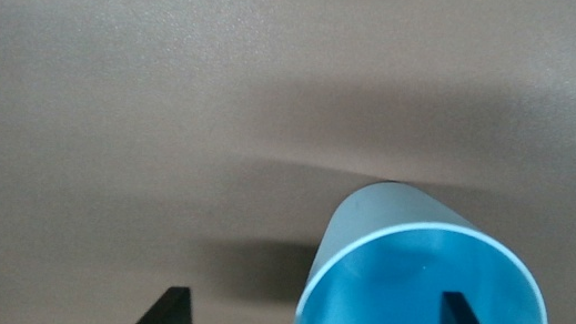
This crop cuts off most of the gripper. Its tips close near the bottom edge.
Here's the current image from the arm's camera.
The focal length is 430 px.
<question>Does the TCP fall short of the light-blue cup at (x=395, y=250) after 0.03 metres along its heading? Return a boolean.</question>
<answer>true</answer>
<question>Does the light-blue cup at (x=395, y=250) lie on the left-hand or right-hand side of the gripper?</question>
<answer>right</answer>
